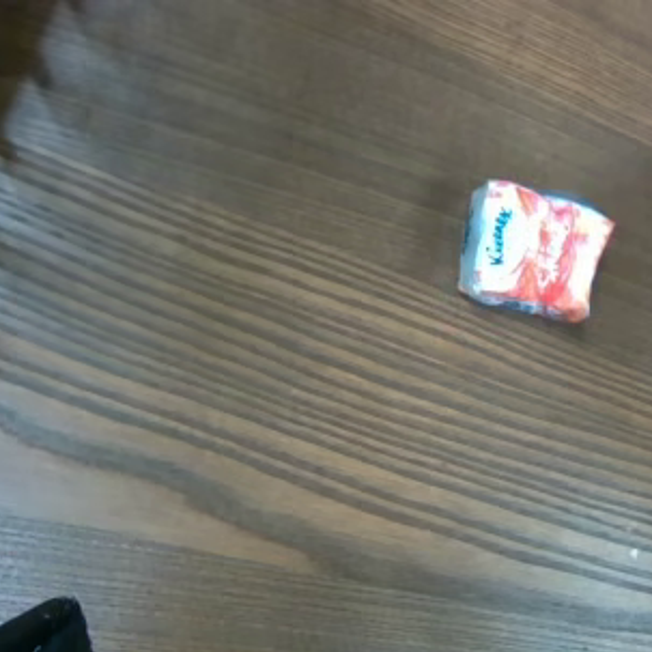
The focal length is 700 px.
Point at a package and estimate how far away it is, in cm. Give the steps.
Pixel: (539, 235)
Opposite edges: (465, 234), (594, 268)
Size in pixels = √((594 - 465)² + (268 - 234)²) = 133 px
True size ≈ 6.6 cm
Distance from the camera = focal length · true size / size in pixels = 700 · 6.6 / 133 = 34.7 cm
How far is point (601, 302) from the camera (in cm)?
38.0
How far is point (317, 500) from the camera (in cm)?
33.1
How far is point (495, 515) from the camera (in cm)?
36.0
